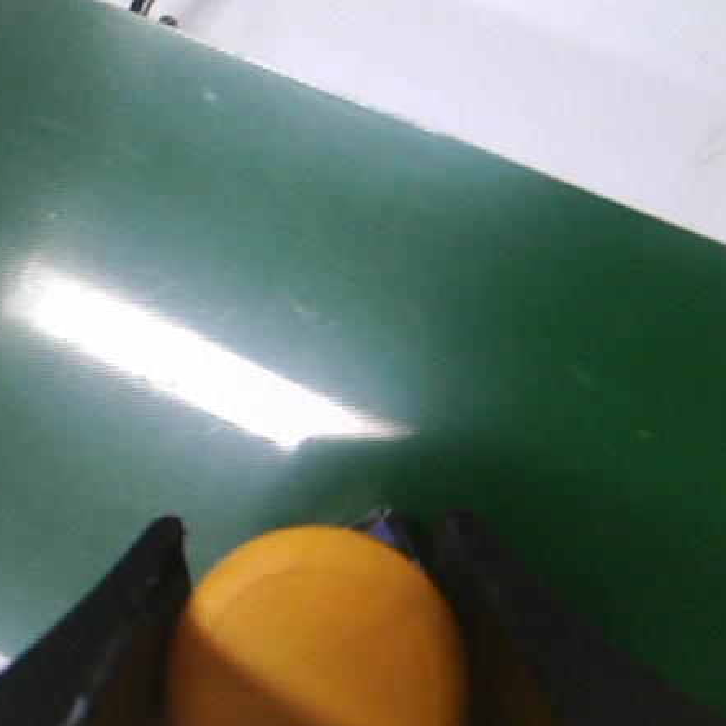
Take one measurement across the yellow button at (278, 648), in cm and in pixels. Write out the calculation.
Real span: about 3.3 cm
Opposite edges: (172, 648), (461, 648)
Span in pixels = 461 - 172 = 289 px
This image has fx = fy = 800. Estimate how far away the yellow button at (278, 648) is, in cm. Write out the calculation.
Distance from the camera = focal length * real span / span in pixels = 800 * 3.3 / 289 = 9.1 cm
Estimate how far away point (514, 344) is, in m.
0.180
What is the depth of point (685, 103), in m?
0.258
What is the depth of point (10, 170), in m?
0.195
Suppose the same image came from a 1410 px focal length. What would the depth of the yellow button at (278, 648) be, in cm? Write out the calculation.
Distance from the camera = focal length * real span / span in pixels = 1410 * 3.3 / 289 = 16.1 cm
